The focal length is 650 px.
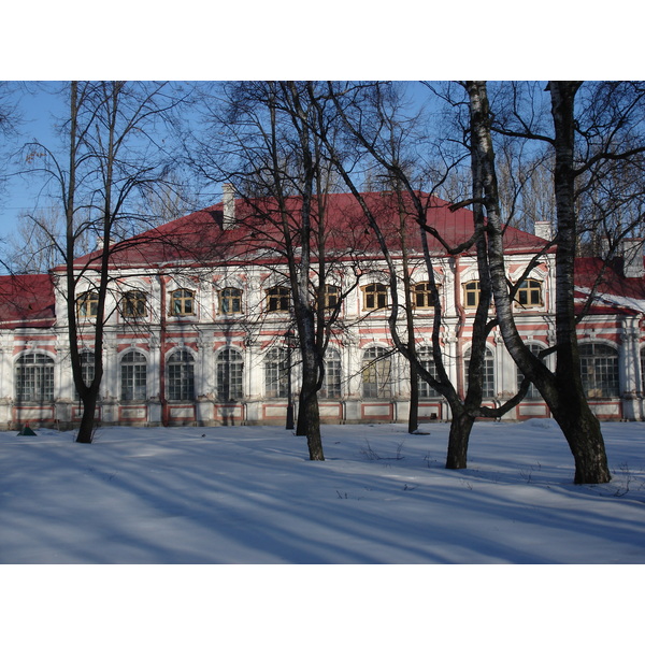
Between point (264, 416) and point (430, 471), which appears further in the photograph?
point (264, 416)

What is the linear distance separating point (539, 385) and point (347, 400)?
68.7 ft

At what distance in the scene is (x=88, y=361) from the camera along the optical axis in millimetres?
31375

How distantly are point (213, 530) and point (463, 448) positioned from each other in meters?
5.51

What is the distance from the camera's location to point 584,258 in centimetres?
3111

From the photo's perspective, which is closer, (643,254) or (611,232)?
(611,232)

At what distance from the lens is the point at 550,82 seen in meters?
8.57

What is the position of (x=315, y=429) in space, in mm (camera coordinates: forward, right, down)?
(12492, -134, 2048)

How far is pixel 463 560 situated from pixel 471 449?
9.45 metres

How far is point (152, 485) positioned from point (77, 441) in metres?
8.20

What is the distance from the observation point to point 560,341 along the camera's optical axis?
28.0ft

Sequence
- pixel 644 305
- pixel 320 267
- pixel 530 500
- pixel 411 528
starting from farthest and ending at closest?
pixel 644 305
pixel 320 267
pixel 530 500
pixel 411 528

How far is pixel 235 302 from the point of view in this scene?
30672mm

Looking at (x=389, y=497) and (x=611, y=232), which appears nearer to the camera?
(x=389, y=497)

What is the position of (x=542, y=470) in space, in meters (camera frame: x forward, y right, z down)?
(10.29, 3.47, 2.33)

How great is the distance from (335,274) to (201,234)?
937 cm

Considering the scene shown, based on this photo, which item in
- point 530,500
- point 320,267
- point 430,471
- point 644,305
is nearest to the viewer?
point 530,500

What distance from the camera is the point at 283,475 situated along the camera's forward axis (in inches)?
397

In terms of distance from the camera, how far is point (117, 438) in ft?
65.1

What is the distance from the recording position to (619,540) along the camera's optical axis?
5566 millimetres

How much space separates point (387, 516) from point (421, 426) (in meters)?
18.2

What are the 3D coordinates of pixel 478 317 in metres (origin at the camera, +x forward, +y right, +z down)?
(10.78, 2.58, -0.08)

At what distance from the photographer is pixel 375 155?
10688 millimetres
